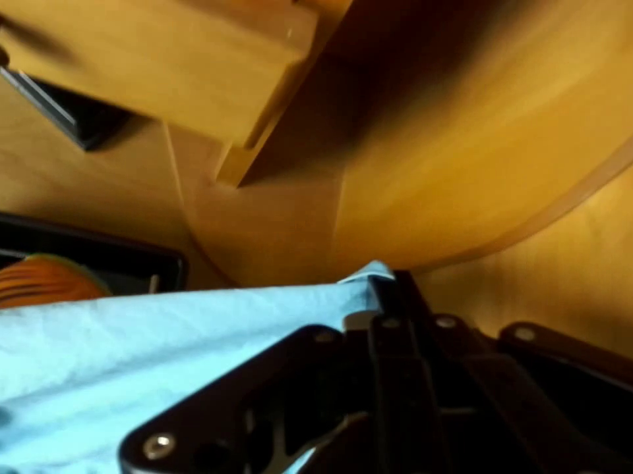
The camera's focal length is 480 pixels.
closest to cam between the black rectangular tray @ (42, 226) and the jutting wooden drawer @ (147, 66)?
the jutting wooden drawer
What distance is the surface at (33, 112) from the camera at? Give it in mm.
approximately 348 millimetres
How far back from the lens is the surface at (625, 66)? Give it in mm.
approximately 169 millimetres
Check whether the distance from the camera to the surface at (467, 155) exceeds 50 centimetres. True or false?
false
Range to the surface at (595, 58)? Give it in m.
approximately 0.182 metres
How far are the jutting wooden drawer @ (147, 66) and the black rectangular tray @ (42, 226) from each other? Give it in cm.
approximately 16.3 centimetres
